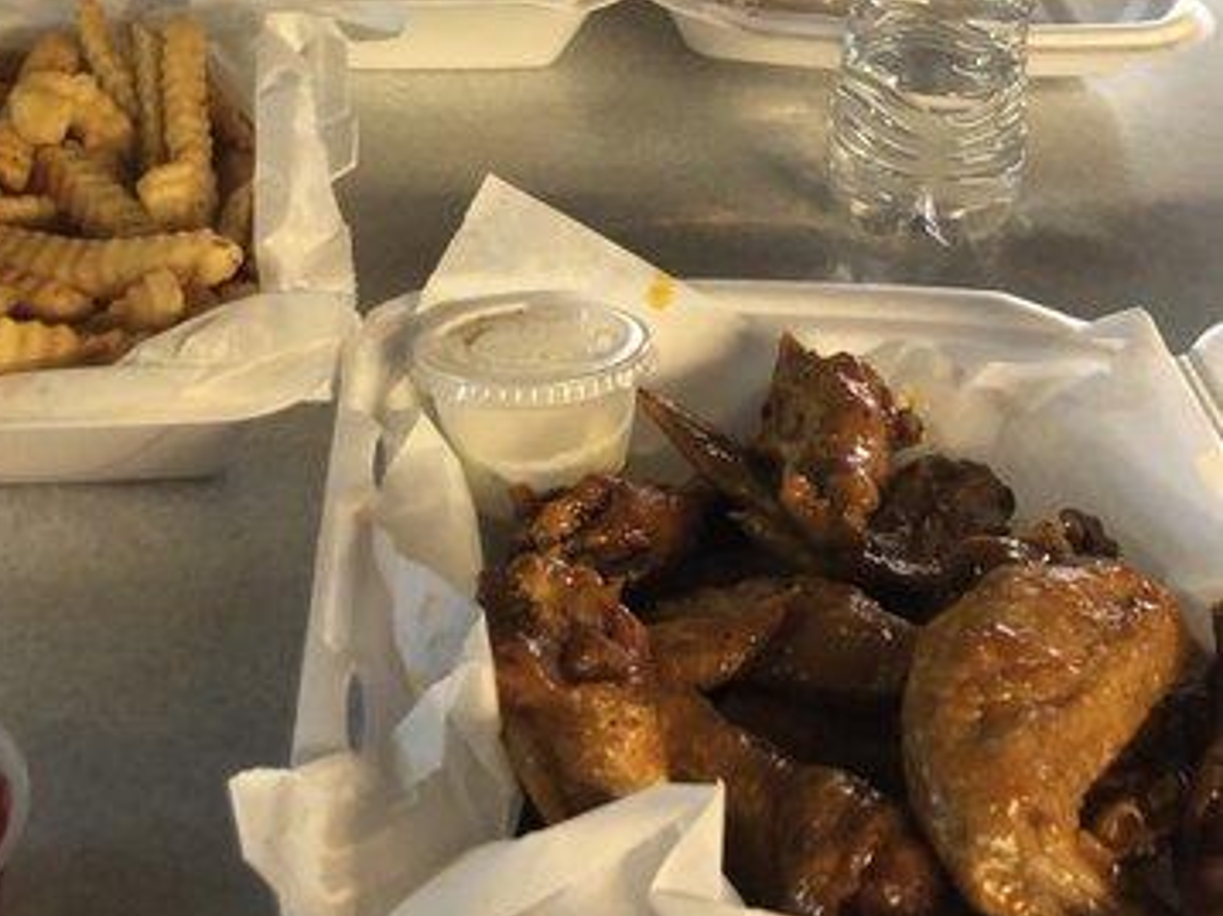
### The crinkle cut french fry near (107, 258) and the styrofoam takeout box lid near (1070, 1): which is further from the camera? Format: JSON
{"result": "styrofoam takeout box lid"}

